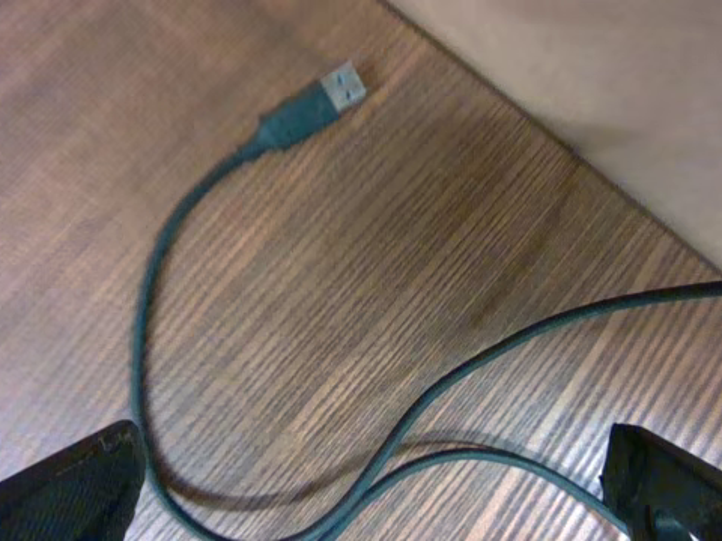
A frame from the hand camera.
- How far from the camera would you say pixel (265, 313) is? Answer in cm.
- 17.2 cm
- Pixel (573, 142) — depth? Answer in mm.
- 184 mm
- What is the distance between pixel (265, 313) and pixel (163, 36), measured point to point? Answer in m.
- 0.107 m
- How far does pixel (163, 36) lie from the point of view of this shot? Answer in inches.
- 7.0 in
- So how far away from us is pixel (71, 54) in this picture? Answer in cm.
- 17.6 cm
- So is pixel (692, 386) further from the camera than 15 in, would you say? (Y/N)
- N
